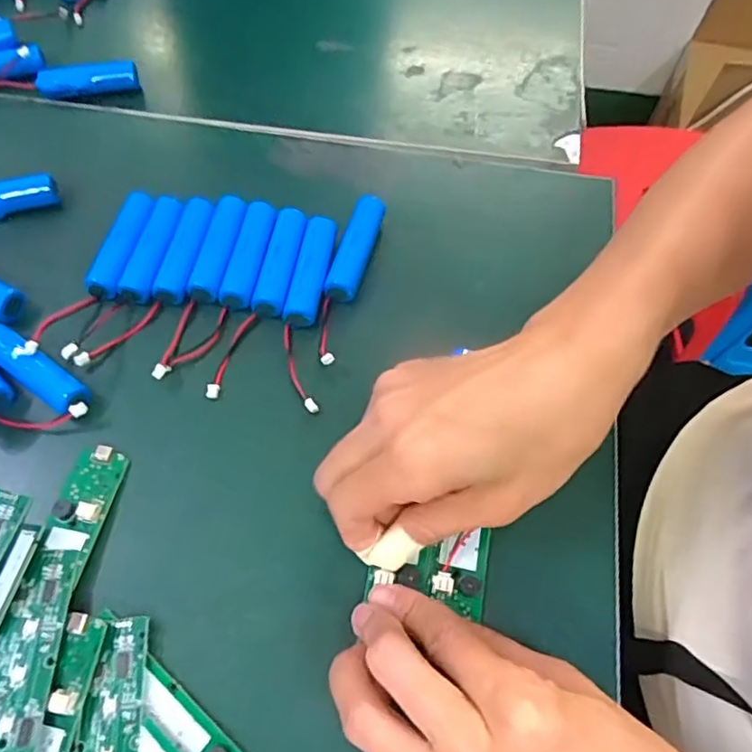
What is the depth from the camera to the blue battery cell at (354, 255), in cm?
35.1
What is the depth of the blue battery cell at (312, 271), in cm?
34.6
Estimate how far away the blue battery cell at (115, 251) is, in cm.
35.2
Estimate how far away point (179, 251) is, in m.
0.342
